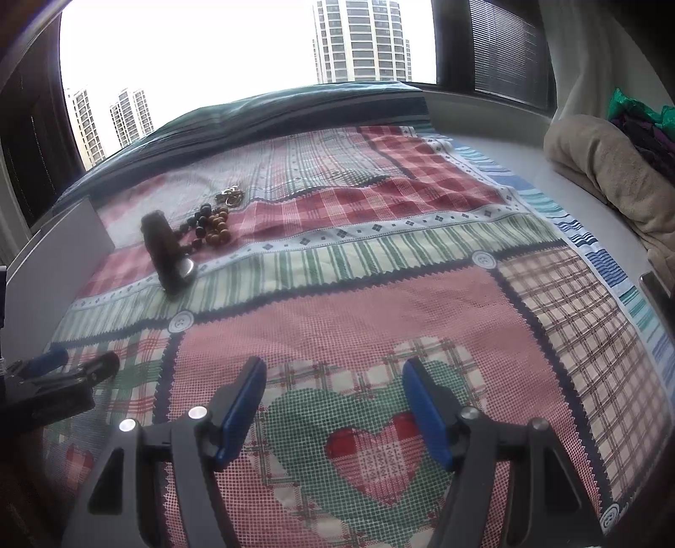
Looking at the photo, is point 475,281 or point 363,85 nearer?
point 475,281

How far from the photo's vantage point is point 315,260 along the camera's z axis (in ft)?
0.665

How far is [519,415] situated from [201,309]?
0.224m

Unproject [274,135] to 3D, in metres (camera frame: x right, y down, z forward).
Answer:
(-0.134, -0.360, 0.511)

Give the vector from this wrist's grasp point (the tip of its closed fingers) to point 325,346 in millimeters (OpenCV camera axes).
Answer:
(-5, -5, 17)

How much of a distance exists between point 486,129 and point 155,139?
2.943 feet

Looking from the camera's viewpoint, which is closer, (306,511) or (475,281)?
(306,511)

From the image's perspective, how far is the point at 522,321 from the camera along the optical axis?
0.142 m

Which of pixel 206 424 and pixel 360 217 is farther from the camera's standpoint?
pixel 360 217

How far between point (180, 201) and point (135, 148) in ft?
1.197

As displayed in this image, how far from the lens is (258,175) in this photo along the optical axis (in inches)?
14.57

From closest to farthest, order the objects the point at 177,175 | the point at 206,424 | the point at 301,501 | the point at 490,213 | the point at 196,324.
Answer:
the point at 206,424 < the point at 301,501 < the point at 196,324 < the point at 490,213 < the point at 177,175

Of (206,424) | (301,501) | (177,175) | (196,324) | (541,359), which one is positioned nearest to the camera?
(206,424)

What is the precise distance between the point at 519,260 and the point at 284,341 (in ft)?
0.675

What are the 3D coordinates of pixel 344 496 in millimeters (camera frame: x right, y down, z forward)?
(5, 91, 89)

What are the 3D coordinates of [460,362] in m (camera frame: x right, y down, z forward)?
(0.072, 0.040, 0.131)

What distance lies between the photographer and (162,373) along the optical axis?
140 mm

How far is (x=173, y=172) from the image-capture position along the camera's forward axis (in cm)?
46.3

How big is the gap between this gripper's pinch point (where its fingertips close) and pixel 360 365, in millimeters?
16

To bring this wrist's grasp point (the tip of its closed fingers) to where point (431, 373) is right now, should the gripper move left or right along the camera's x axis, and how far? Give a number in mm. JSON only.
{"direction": "right", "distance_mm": 52}

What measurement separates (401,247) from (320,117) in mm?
479

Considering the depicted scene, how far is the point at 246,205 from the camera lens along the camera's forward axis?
0.289 meters

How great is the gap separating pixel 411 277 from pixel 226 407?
0.149 m

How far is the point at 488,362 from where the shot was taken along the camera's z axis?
0.128 metres

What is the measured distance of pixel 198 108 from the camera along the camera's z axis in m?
0.446

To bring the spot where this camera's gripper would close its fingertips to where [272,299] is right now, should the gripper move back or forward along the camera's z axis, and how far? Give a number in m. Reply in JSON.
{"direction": "forward", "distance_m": 0.049}

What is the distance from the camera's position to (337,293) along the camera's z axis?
177 millimetres
